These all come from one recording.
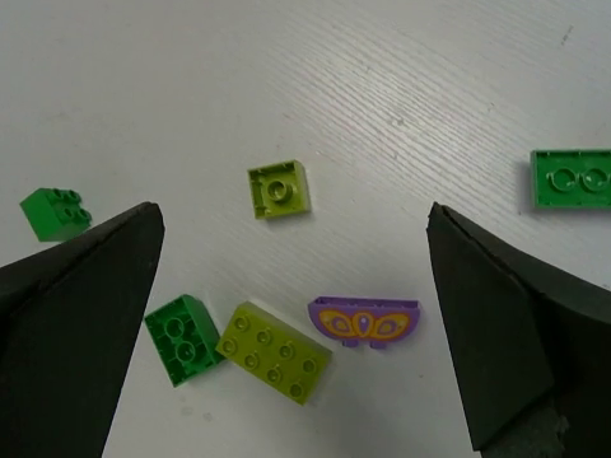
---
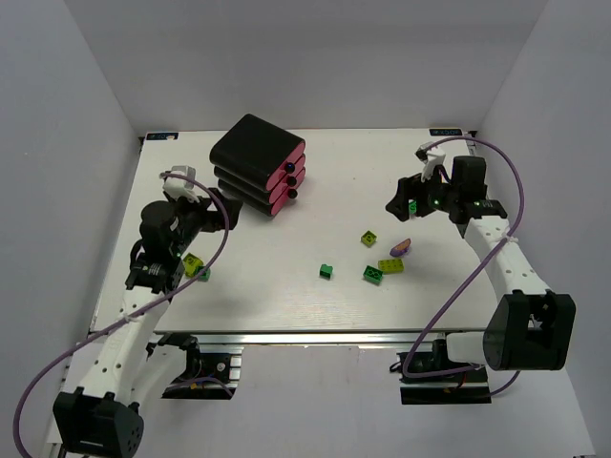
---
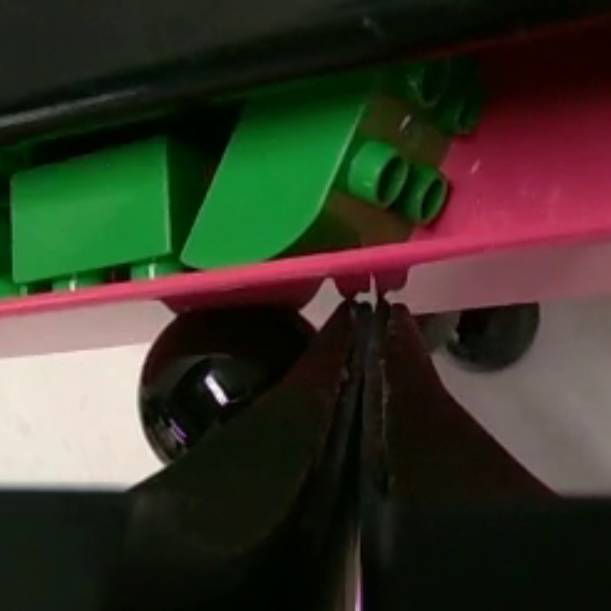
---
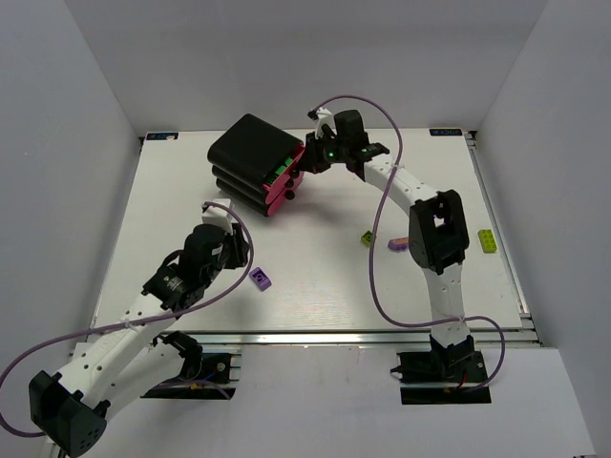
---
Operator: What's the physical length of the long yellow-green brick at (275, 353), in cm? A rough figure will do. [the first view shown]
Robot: ~6 centimetres
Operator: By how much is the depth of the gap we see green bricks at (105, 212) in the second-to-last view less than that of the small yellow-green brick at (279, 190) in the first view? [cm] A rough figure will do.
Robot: 16 centimetres
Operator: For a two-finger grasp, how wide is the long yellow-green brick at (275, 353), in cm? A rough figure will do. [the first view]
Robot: ~4 centimetres
